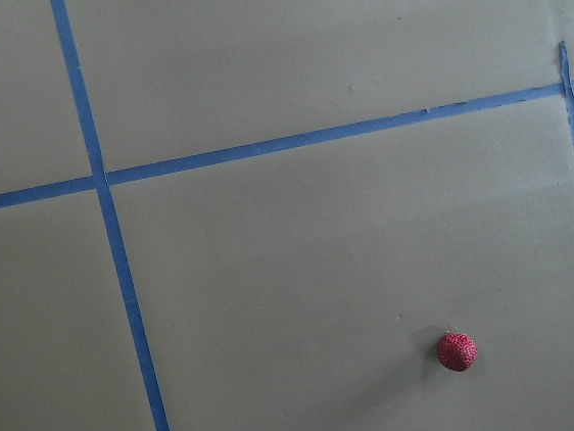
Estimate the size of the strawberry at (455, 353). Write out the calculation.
Actual size ≈ 2.9 cm
Edges: (452, 369), (461, 333)
Size in the image = √((461 - 452)² + (369 - 333)²) = 37 px
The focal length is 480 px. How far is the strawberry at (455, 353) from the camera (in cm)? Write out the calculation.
Distance = focal length · actual size / size in the image = 480 · 2.9 / 37 = 37.6 cm
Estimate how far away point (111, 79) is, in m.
0.354
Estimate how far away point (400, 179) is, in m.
0.391
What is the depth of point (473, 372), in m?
0.404
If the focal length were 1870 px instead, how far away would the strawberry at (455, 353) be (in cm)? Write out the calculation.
Distance = focal length · actual size / size in the image = 1870 · 2.9 / 37 = 146.6 cm
